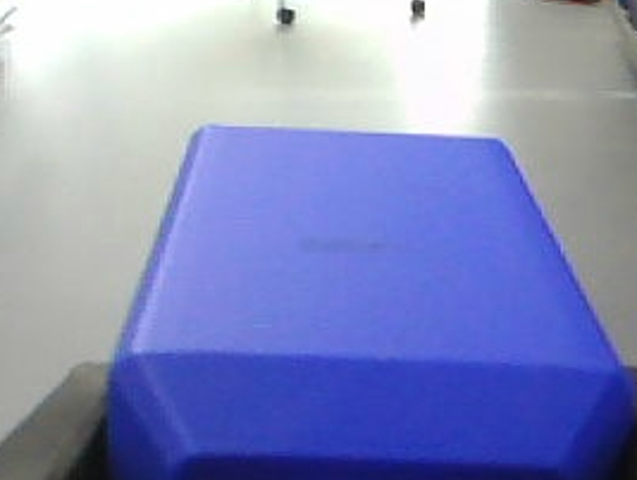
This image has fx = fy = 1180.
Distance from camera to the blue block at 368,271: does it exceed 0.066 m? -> Yep
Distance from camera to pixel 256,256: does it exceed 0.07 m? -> Yep
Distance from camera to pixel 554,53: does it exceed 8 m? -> Nope
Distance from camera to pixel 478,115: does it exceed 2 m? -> Yep
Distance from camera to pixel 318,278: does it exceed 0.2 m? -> Nope
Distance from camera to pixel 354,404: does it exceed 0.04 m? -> Yep
